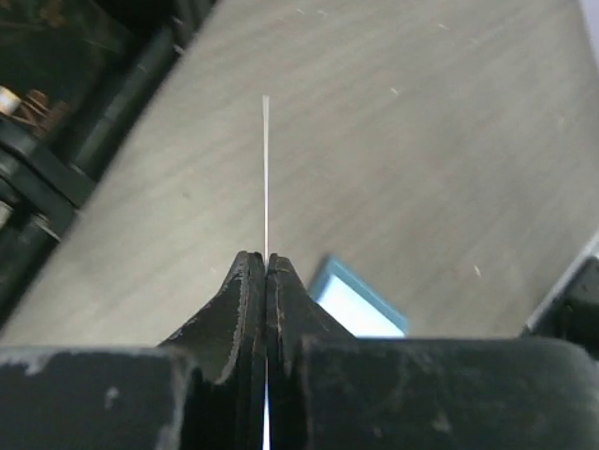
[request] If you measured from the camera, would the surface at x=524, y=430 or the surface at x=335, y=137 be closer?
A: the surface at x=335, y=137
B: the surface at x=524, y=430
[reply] B: the surface at x=524, y=430
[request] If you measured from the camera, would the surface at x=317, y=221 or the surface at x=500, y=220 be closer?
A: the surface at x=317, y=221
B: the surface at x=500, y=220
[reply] A: the surface at x=317, y=221
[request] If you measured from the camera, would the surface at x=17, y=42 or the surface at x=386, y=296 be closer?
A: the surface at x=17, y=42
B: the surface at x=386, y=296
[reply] A: the surface at x=17, y=42
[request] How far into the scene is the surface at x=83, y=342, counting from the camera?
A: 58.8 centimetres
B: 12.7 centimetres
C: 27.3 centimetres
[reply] C: 27.3 centimetres
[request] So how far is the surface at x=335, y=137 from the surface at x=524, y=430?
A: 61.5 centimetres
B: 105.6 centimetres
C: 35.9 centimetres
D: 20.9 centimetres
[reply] C: 35.9 centimetres
